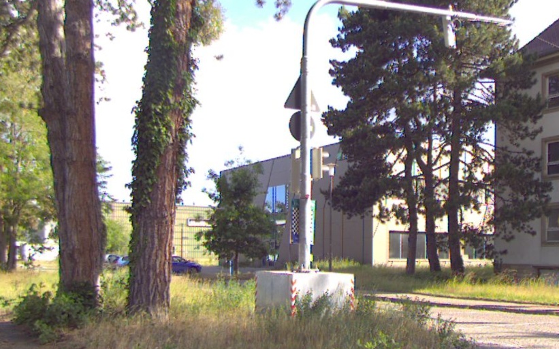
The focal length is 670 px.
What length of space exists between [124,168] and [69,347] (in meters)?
3.55

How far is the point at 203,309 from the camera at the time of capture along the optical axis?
11.2m

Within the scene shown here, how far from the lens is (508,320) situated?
46.4 feet

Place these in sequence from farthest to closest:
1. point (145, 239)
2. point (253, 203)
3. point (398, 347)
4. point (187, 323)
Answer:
1. point (253, 203)
2. point (145, 239)
3. point (187, 323)
4. point (398, 347)

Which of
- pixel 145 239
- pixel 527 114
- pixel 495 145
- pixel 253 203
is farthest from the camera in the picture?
pixel 253 203

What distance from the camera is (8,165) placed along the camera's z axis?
1563 inches

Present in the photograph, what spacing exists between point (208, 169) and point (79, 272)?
29.9 metres

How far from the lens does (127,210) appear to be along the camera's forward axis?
434 inches

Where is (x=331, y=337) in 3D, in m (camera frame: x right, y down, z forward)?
(0.72, 2.15, 9.04)

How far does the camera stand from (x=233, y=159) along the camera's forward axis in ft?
140

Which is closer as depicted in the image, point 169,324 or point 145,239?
point 169,324

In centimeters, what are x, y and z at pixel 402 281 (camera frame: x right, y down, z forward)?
(492, 410, 2633)

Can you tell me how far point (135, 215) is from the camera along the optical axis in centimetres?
1100

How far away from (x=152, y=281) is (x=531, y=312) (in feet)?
33.1

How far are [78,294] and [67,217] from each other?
125cm

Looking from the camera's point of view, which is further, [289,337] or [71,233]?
[71,233]

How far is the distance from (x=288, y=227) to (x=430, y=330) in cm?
408

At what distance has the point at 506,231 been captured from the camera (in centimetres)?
3116

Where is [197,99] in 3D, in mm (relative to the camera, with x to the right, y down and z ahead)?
(-1368, -1178, 11452)

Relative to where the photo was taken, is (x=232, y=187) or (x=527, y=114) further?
(x=232, y=187)

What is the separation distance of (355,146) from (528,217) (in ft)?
35.0

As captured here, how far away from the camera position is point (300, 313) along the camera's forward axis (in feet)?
34.9

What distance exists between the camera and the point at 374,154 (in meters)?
41.8
